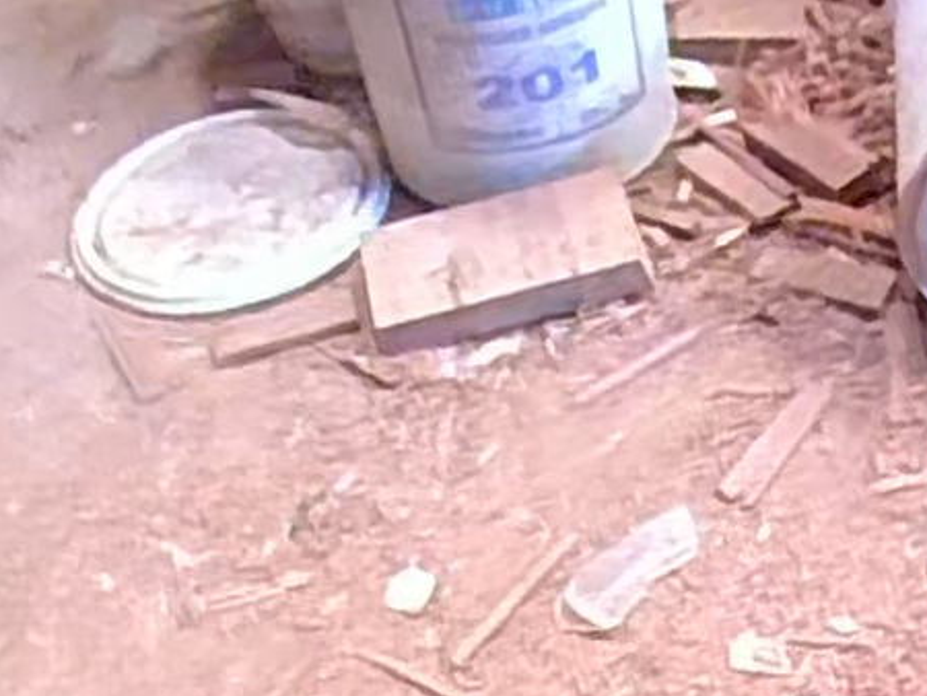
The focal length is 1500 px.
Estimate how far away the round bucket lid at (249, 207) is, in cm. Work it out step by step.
Opposite edges: (77, 278), (380, 153)
Real span ≈ 18.5 cm
Span in pixels = sqrt((380 - 77)^2 + (278 - 153)^2) = 328 px
Distance = focal length * real span / span in pixels = 1500 * 18.5 / 328 = 84.6 cm
